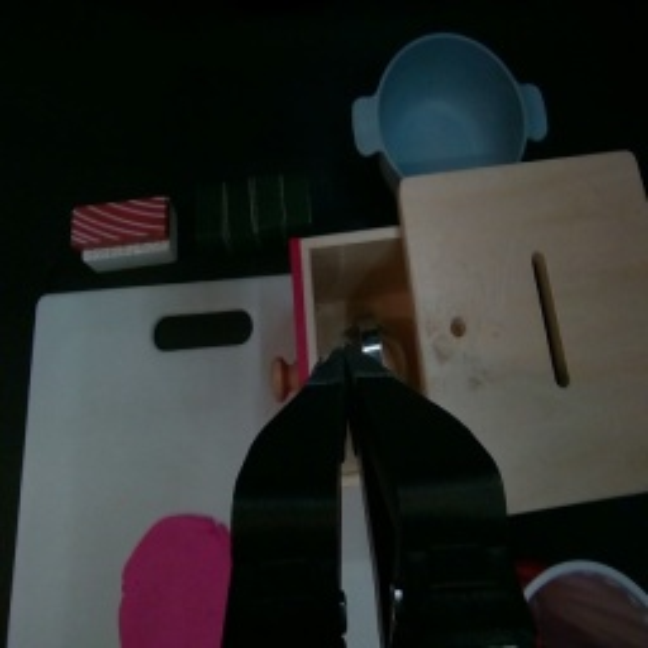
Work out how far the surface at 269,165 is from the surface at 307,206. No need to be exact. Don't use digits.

Seven centimetres

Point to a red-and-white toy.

122,229

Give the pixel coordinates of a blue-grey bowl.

451,102

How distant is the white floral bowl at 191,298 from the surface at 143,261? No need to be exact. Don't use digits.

White floral bowl not visible

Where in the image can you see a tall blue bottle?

Tall blue bottle not visible

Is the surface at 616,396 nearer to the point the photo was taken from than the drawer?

Yep

